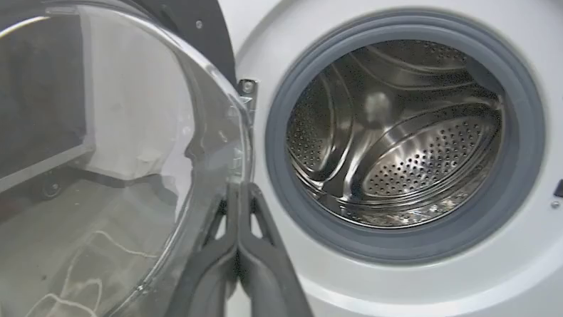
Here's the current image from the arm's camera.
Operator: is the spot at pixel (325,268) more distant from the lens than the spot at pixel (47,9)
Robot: Yes.
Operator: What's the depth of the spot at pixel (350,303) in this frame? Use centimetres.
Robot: Around 53.2 centimeters.
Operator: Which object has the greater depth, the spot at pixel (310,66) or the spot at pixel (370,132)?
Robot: The spot at pixel (370,132).
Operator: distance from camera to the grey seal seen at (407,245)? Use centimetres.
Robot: Around 50.7 centimeters.
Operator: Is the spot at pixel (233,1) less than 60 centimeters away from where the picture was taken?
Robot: Yes.
